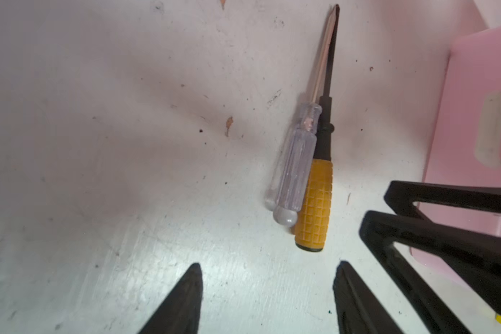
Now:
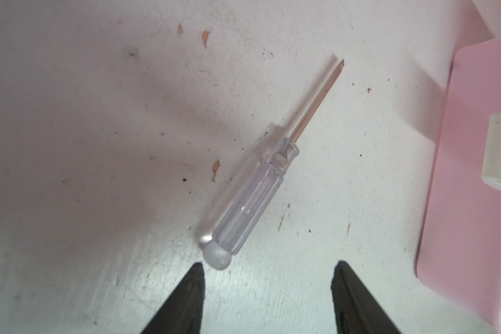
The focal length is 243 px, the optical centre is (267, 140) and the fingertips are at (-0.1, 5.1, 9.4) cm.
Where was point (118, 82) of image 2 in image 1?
[145, 32]
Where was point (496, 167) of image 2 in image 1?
[488, 142]
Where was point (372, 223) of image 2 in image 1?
[371, 197]
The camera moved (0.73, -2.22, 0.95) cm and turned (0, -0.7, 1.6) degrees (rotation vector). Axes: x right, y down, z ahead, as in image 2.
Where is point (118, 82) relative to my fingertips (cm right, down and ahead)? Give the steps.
In image 1: (145, 32)
Lens distortion: small, but non-square pixels can throw off triangulation
Depth by eye ≈ 10.4 cm
Right of the camera ≈ -6.4 cm
Down from the camera ≈ -2.3 cm
Offset = (right, down, depth) − fingertips = (-6.4, -2.3, 10.4) − (-0.1, 5.1, 9.4) = (-6.3, -7.4, 1.0) cm
Between the fingers? no
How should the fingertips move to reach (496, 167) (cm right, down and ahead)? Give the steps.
In image 1: (488, 142)
Lens distortion: small
Without the rotation = (488, 142) rotated by (0, 0.7, -1.6) degrees = (493, 136)
Disparity in y = 136 − 167 = -31 px
Pixels from centre = 136 − 140 = -4 px
Depth = (focal length × move down − pixels from centre × move ahead) / disparity = (243 × (-2.22) − (-4) × 0.95) / (-31) = (-539.46 − (-3.8)) / (-31) = -535.66 / (-31) = 17.3 cm
Right of the camera ≈ 16.4 cm
Down from the camera ≈ 1.8 cm
Offset = (right, down, depth) − fingertips = (16.4, 1.8, 17.3) − (-0.1, 5.1, 9.4) = (16.5, -3.3, 7.9) cm
Between the fingers? no
